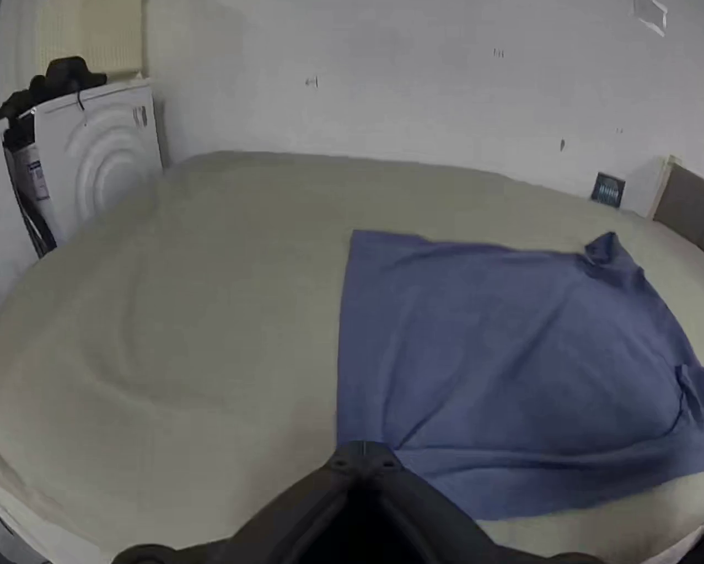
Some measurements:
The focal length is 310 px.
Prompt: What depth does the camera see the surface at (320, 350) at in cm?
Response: 31 cm.

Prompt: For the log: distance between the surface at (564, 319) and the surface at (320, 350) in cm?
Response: 34 cm.

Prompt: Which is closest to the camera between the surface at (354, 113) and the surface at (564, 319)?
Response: The surface at (564, 319).

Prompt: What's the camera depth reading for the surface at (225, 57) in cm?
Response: 93 cm.

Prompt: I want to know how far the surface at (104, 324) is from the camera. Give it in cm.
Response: 32 cm.

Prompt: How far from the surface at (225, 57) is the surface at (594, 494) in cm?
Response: 146 cm.

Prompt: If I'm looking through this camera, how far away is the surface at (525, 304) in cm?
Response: 39 cm.

